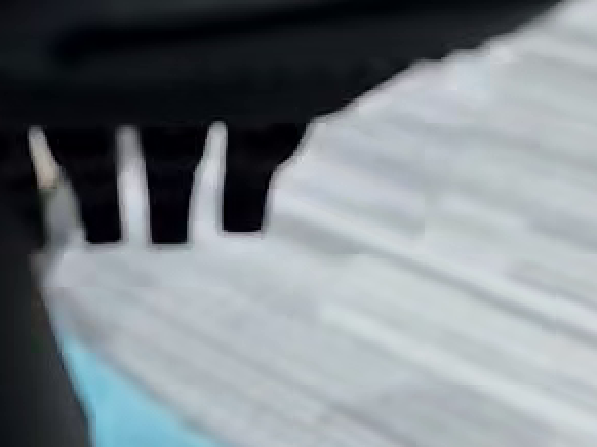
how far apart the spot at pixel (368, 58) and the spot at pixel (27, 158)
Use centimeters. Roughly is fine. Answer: 4
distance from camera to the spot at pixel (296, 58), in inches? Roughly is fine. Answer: 2
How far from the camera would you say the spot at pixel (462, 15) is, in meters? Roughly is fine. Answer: 0.06
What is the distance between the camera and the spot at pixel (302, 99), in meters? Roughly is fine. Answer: 0.06
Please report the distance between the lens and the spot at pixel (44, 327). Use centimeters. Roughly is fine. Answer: 6
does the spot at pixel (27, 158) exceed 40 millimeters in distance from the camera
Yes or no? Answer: Yes.
